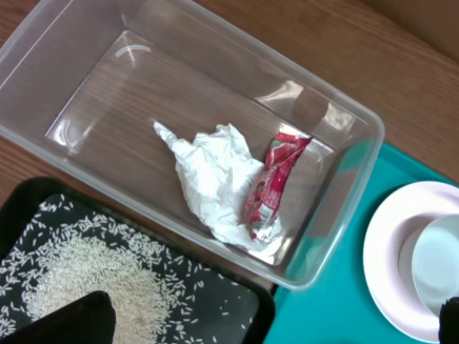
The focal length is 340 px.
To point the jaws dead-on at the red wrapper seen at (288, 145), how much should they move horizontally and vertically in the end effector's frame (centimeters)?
right: 1.2 cm; down: 5.6 cm
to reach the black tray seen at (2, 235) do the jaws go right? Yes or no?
no
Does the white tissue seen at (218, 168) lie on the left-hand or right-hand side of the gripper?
left
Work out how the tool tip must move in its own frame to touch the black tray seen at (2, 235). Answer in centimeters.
left: 26.5 cm; down: 10.9 cm; forward: 20.1 cm
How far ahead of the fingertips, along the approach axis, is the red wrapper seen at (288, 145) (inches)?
12.2 in
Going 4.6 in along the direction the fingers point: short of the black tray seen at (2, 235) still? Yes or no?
yes
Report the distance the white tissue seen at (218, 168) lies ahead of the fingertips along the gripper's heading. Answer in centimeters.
25.0 cm
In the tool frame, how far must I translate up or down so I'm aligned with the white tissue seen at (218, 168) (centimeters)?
down: 6.0 cm
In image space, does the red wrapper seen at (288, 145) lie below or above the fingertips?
above
